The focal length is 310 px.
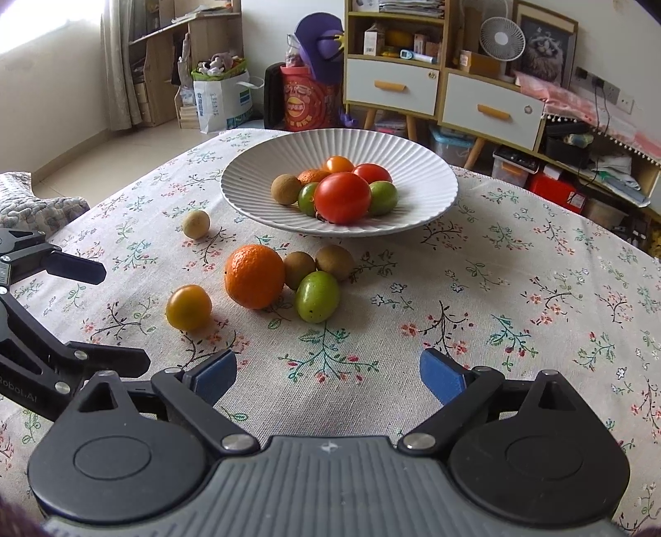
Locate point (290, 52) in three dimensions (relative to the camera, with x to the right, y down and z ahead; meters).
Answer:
(-0.171, -1.049, 1.122)

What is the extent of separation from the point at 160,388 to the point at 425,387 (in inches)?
5.39

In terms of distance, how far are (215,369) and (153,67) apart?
2296mm

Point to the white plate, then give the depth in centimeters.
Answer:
[426,174], 27.0 centimeters

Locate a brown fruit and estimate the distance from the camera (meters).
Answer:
(298, 269), 0.201 meters

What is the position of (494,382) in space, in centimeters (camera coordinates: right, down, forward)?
(5.0, 3.0, 7.8)

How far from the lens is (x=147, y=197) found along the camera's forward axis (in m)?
0.319

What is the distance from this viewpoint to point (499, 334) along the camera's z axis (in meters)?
0.182

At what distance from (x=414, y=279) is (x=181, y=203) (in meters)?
0.253

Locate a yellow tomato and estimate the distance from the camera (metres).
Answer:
[189, 307], 0.176 metres

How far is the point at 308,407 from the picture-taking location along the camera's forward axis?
152 millimetres

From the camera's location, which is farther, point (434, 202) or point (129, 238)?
point (129, 238)

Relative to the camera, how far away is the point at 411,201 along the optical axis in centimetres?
24.9

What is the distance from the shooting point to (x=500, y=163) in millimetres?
970

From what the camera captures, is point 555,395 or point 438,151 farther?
point 438,151

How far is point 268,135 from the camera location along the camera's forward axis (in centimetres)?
43.7

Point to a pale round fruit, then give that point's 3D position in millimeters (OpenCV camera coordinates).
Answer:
[195, 224], at (-113, -48, 244)

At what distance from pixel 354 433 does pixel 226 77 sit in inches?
63.89

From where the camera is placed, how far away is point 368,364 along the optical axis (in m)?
0.171

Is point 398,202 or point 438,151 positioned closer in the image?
point 398,202

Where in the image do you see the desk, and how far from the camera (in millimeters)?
[517,298], 204 millimeters

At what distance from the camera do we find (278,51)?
1.287 meters

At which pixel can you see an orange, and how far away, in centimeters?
(255, 282), 17.7 centimeters
